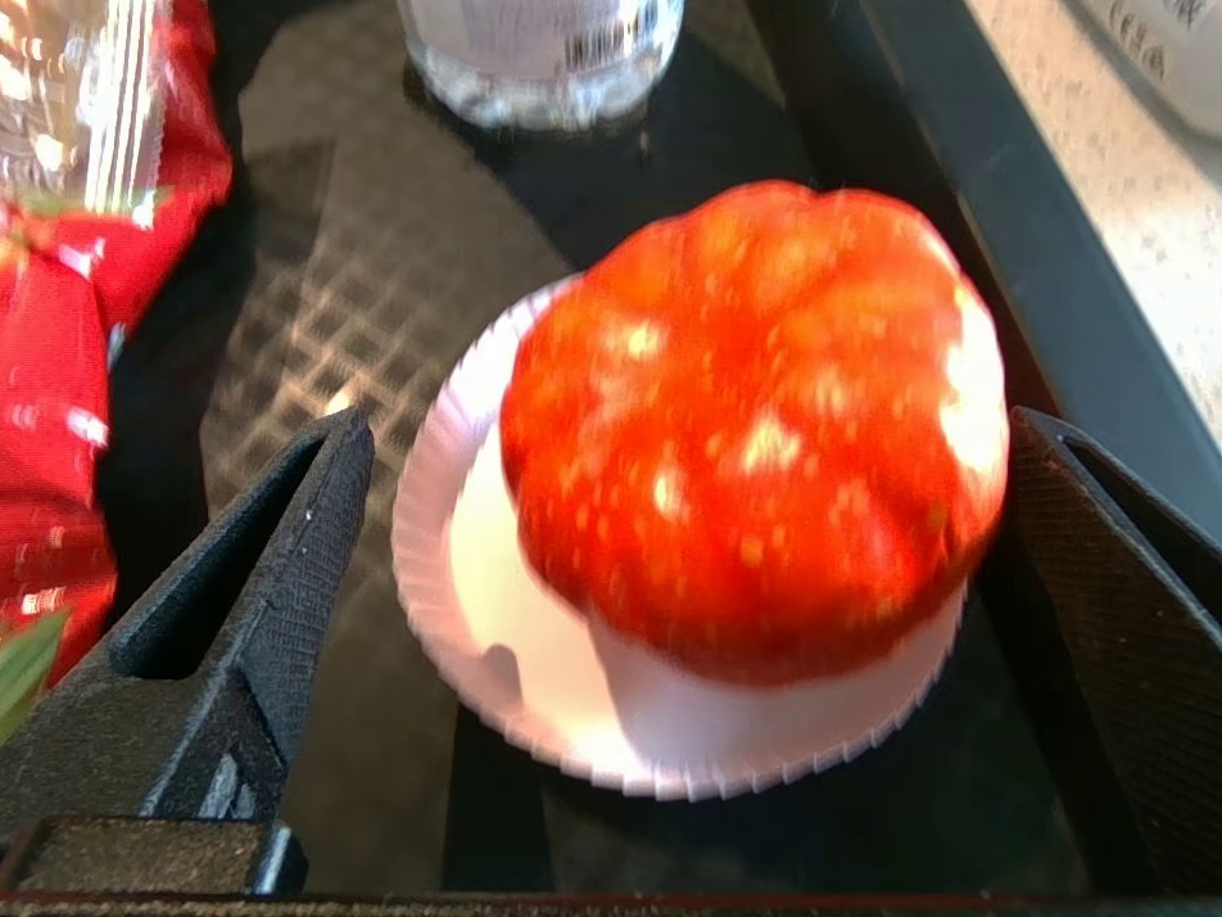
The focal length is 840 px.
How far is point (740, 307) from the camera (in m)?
0.11
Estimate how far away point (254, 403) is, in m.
0.17
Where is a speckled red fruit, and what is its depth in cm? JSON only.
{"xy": [752, 420], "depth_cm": 10.3}
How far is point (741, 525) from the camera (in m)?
0.10
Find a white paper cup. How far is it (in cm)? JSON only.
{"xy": [645, 728], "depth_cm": 13.5}
